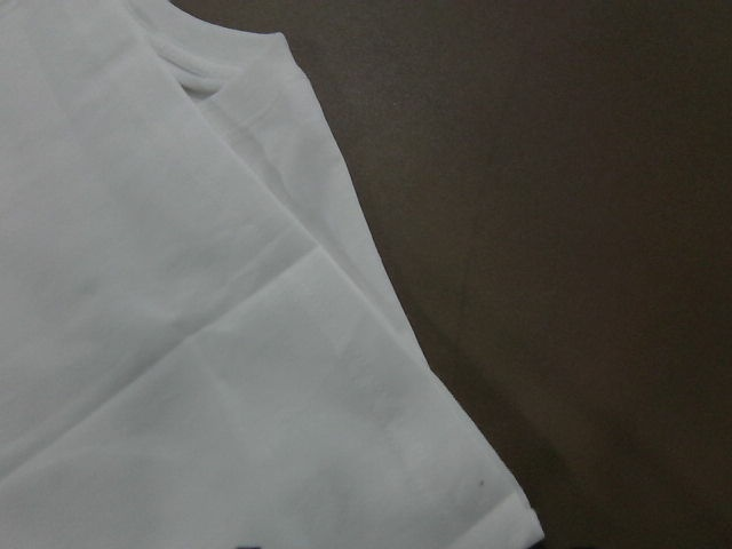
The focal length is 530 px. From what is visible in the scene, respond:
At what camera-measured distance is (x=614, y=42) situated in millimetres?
210

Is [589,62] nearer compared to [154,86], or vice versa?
[589,62]

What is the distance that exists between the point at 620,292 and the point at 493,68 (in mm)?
104

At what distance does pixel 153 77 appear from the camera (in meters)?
0.247

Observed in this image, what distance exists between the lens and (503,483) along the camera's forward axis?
0.557 feet

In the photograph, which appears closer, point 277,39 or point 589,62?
point 589,62

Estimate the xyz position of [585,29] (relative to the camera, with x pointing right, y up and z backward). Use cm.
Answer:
(8.9, 9.9, -21.5)

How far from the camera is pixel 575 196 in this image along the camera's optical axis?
0.643 feet

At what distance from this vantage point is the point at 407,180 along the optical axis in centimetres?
21.1

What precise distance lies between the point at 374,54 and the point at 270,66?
0.046 meters

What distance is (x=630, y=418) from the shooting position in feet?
0.560

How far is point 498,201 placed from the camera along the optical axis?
0.661 feet

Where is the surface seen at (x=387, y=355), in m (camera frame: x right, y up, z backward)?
(0.007, -0.029, -0.188)

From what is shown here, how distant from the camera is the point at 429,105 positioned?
0.720ft

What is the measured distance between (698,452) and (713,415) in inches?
0.49

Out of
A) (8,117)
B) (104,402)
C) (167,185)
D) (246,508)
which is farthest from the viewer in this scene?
(8,117)

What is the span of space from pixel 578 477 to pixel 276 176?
0.157 meters

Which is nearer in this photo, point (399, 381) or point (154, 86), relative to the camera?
point (399, 381)

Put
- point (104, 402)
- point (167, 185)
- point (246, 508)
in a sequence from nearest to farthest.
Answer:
1. point (246, 508)
2. point (104, 402)
3. point (167, 185)

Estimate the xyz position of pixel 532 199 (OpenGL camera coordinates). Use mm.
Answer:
(62, 28, -199)

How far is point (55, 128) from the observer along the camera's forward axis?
0.251 m

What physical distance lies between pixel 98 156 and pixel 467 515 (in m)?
0.214

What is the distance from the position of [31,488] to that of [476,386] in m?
0.173
